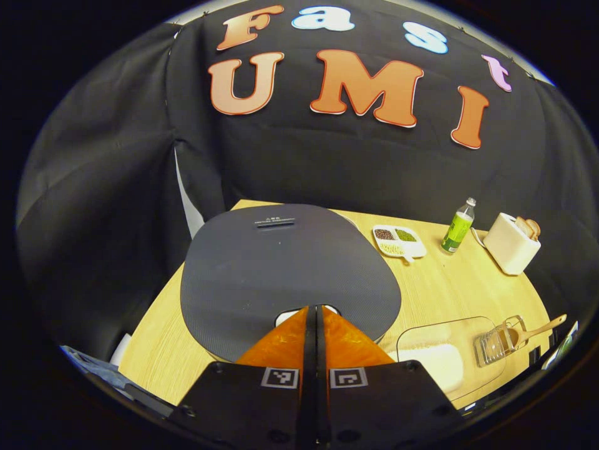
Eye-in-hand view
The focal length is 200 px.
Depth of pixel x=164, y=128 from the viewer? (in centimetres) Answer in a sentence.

The range from the camera to pixel x=164, y=128 is 64.0 cm.

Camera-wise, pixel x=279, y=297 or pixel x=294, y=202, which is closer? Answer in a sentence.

Of pixel x=279, y=297 and pixel x=294, y=202, the shallower in depth is pixel x=279, y=297.

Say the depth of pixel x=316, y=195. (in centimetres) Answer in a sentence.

Seen from the camera, pixel x=316, y=195 lies at a depth of 73.1 cm.

